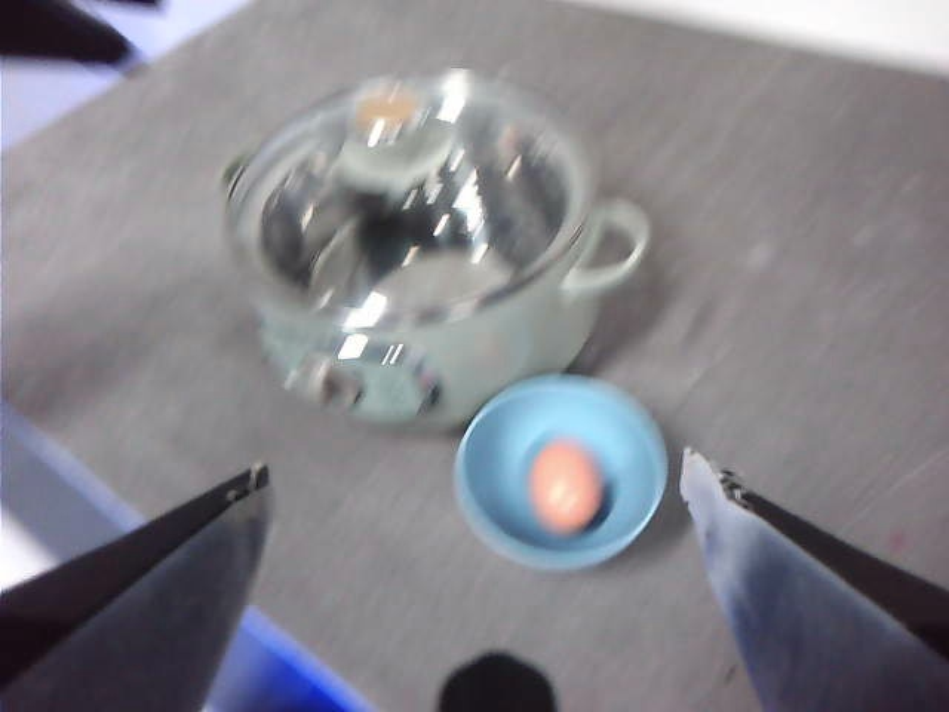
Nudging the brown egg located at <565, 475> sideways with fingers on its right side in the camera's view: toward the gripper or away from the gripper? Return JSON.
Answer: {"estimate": "toward the gripper"}
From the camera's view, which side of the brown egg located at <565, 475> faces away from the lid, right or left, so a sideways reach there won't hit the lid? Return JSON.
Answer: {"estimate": "right"}
